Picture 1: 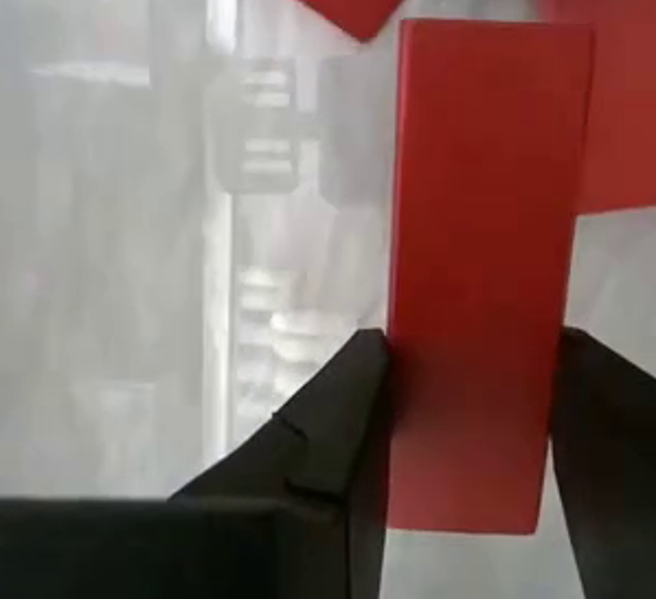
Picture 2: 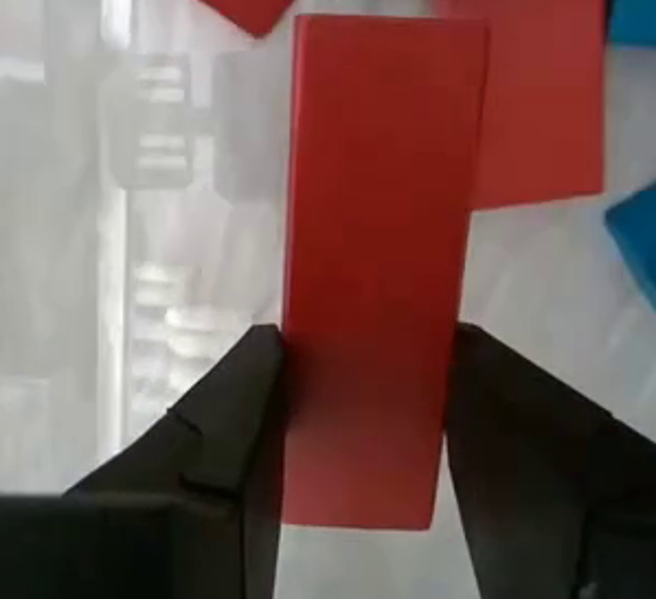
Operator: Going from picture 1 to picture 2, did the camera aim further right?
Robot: Yes.
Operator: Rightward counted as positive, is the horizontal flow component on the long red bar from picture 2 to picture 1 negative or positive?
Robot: Positive.
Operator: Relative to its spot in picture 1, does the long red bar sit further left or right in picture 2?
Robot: Left.
